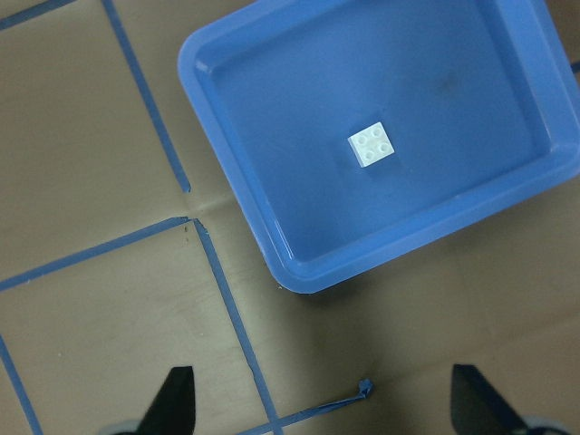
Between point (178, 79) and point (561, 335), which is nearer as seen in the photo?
point (178, 79)

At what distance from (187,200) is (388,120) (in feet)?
0.720

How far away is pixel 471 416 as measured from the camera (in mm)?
128

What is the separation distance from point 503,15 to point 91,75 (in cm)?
41.4

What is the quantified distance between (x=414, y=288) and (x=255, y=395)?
0.663 ft

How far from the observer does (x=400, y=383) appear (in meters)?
0.445

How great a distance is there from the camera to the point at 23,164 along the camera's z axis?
1.377ft

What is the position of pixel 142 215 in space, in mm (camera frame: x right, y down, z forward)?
(-154, -2, 426)

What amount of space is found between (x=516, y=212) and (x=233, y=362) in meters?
0.333

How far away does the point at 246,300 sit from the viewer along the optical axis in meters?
0.435

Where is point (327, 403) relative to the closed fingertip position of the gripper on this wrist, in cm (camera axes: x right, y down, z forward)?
(2.4, 14.0, 28.4)

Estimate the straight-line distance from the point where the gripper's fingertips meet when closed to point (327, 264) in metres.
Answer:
0.268

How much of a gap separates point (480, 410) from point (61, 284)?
0.425m

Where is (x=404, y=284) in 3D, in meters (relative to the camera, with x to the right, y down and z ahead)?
(0.115, 0.070, 0.436)

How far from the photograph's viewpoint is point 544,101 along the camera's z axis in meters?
0.419

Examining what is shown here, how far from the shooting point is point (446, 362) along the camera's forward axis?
0.445m

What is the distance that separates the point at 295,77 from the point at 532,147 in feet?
0.824

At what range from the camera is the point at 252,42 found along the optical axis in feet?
1.303

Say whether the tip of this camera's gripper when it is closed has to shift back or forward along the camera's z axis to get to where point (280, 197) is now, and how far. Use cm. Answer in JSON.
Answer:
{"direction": "forward", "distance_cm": 26.5}

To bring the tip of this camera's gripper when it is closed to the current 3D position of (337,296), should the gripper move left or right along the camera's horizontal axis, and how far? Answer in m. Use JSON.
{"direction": "right", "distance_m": 0.034}

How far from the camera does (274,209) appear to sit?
424 millimetres

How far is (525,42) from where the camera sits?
41.8 centimetres

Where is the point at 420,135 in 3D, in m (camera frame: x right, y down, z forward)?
(0.128, -0.082, 0.424)
